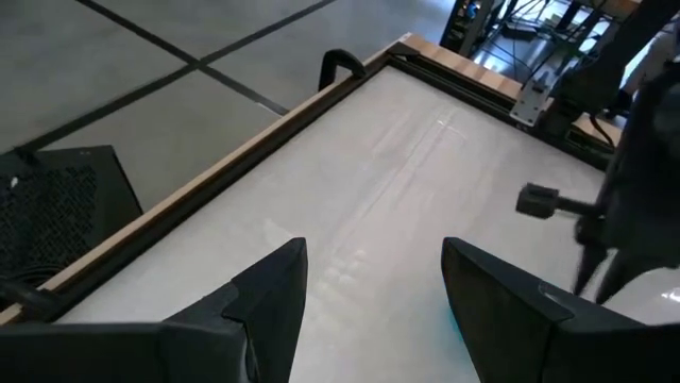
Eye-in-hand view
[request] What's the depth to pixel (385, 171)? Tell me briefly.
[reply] Roughly 0.57 m.
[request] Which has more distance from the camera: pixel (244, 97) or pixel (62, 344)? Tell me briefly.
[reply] Pixel (244, 97), it's more distant.
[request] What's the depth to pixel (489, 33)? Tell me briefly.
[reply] 2.95 m, roughly.
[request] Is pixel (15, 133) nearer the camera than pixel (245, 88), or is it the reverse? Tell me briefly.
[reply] Pixel (15, 133) is in front.
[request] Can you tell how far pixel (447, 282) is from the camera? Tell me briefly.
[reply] Somewhere near 0.10 m.
